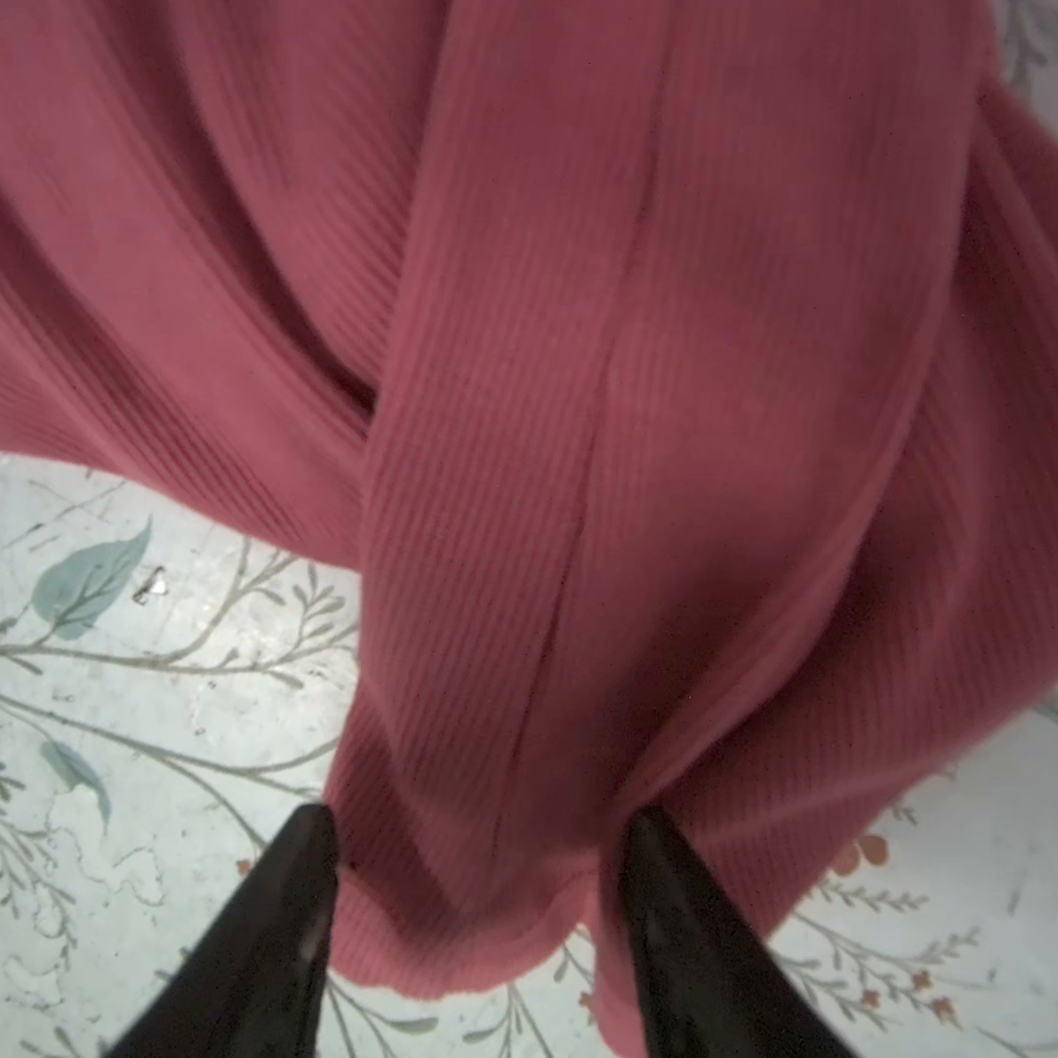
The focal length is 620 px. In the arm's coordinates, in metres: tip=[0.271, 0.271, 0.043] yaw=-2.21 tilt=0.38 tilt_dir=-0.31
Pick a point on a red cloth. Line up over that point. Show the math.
Red cloth: pixel (594, 289)
Where the gripper would land: (474, 842)
Offset right in the image ≈ 0.016 m
Offset up in the image ≈ 0.074 m
Image right, in the arm's axes = (cos(yaw), sin(yaw)) = (cos(-2.21), sin(-2.21)) = (-0.597, -0.803)
Image up, in the arm's axes = (-sin(yaw), cos(yaw)) = (0.803, -0.597)
Move = offset right × image right + offset up × image up = 0.016 × (-0.597, -0.803) + 0.074 × (0.803, -0.597) = (0.050, -0.057) m
New position = tip + move = (0.271, 0.271) + (0.050, -0.057) = (0.321, 0.214) m
Distance to move = √(0.050² + (-0.057)²) = 0.076 m
Lined up before the move (within 0.02 m)? 0.076 ≥ 0.02, so no
